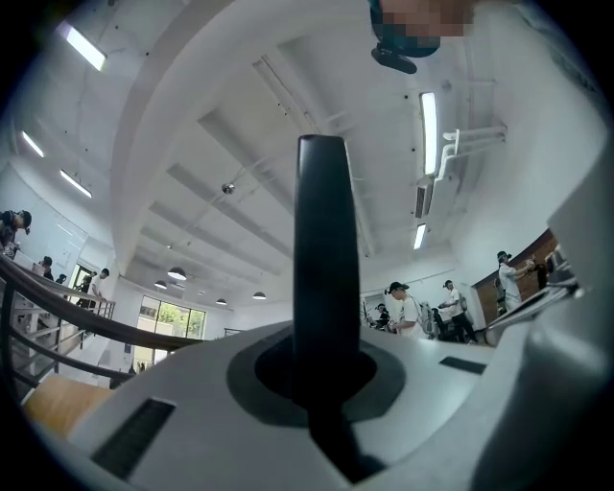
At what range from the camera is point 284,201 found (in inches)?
121.24

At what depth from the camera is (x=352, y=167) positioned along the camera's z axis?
2289mm

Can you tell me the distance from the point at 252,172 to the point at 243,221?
1.647m

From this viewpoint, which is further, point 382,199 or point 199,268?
point 199,268

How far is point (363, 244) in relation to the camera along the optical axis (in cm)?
433.6

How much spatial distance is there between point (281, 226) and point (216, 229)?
2.042m

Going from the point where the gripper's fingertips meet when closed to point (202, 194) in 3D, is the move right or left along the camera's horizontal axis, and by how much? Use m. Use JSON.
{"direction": "left", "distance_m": 2.425}

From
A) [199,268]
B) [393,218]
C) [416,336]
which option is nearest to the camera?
[416,336]

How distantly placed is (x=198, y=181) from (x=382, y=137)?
12.142ft

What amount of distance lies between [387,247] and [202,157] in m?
5.675

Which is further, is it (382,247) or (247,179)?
(382,247)

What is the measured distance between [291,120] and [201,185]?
247.6 centimetres

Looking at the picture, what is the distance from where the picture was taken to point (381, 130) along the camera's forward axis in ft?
5.610

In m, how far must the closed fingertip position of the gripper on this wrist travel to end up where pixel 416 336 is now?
2.176

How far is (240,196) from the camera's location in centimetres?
307.9

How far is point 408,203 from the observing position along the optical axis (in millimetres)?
2943

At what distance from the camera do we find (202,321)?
607.5 cm

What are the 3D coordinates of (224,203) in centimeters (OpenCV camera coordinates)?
(-208.7, -105.9, 323.3)

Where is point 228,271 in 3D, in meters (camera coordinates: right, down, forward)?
(-3.319, 1.086, 5.588)

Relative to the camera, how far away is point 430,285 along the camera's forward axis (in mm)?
3622

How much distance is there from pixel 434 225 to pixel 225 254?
681.6cm

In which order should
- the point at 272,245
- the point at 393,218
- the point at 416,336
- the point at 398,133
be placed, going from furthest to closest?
the point at 272,245 → the point at 393,218 → the point at 398,133 → the point at 416,336

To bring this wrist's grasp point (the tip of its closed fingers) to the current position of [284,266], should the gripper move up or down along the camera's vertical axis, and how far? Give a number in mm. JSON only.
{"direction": "down", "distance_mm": 813}

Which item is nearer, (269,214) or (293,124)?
(293,124)

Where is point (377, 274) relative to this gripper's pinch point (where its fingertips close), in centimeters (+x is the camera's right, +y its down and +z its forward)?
(240.0, 93.8, 454.8)

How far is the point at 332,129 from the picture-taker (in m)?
1.751

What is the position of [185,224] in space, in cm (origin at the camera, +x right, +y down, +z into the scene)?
(-367.5, -64.2, 356.8)
